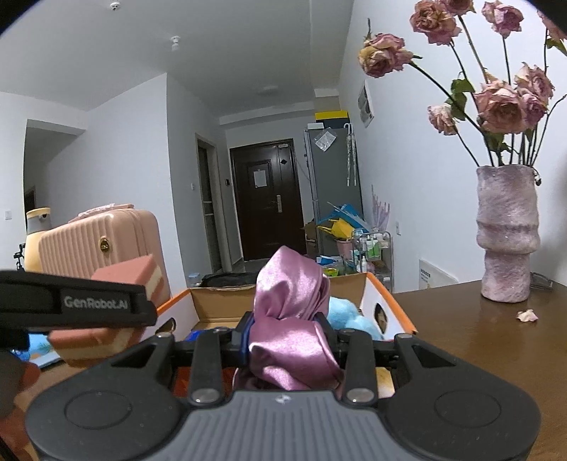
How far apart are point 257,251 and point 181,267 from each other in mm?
2283

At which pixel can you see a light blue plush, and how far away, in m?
[349,319], 0.285 m

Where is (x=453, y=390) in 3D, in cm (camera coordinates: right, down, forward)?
(4.3, 3.4, 5.1)

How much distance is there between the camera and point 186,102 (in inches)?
113.13

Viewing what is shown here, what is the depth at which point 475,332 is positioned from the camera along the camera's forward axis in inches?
11.63

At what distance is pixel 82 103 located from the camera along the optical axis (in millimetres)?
2187

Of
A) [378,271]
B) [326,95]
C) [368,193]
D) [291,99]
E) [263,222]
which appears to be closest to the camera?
[378,271]

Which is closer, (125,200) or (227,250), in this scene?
(125,200)

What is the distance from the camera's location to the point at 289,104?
4045mm

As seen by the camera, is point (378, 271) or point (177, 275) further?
point (177, 275)

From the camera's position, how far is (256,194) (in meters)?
4.68

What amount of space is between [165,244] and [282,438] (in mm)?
2921

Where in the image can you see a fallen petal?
(527, 315)

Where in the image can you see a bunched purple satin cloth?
(291, 319)

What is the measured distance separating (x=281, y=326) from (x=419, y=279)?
1.42m

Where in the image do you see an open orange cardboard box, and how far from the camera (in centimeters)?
(386,301), 31.1 centimeters

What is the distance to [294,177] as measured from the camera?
4.56 meters

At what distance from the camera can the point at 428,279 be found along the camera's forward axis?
1194 millimetres

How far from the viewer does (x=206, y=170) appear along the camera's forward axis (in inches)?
149.56

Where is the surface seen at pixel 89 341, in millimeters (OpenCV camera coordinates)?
(-122, 54, 125)

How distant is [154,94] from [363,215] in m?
2.80
